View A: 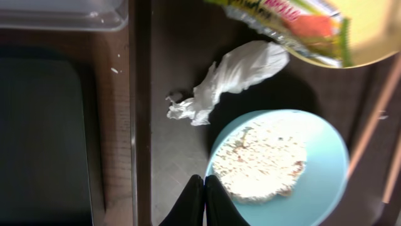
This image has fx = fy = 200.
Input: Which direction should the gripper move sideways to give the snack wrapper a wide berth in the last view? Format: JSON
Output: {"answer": "left"}
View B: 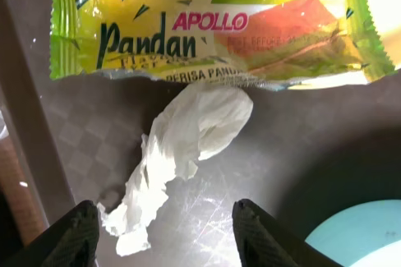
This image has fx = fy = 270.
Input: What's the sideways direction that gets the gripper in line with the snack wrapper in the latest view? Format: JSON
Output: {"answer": "right"}
